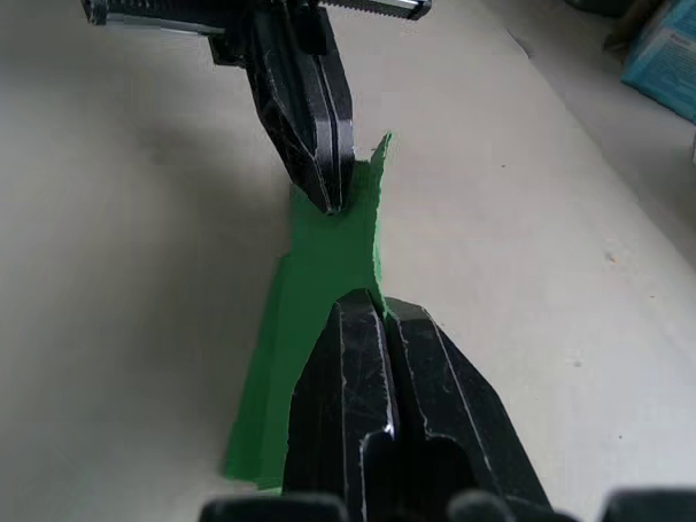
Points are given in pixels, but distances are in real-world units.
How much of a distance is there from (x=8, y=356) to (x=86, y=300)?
0.03 m

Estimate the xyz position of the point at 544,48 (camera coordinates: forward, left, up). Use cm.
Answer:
(38.3, -17.1, 18.4)

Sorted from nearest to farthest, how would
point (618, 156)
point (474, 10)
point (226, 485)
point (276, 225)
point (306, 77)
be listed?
point (226, 485) < point (306, 77) < point (276, 225) < point (618, 156) < point (474, 10)

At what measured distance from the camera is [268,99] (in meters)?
0.15

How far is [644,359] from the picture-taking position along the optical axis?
196mm

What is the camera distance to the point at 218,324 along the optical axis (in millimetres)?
147

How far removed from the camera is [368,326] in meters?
0.08

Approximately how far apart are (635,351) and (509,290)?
6.3 cm

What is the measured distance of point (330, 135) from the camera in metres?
0.15

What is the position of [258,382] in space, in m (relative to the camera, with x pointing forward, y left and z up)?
(0.140, 0.028, -0.038)

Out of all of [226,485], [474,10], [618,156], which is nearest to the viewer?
[226,485]

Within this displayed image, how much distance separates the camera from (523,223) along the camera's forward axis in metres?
0.23

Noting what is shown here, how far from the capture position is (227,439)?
0.13 metres

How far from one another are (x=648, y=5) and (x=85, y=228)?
45.2 centimetres

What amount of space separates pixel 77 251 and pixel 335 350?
11.5 centimetres

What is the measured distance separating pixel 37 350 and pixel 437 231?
6.07 inches

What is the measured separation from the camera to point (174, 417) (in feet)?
0.41

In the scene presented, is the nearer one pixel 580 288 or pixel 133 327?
pixel 133 327

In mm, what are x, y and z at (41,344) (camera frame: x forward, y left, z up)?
(125, 86, -24)

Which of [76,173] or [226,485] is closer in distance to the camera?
[226,485]

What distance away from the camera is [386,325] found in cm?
8.1

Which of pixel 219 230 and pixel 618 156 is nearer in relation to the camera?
pixel 219 230

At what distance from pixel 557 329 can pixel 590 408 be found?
3.4 centimetres
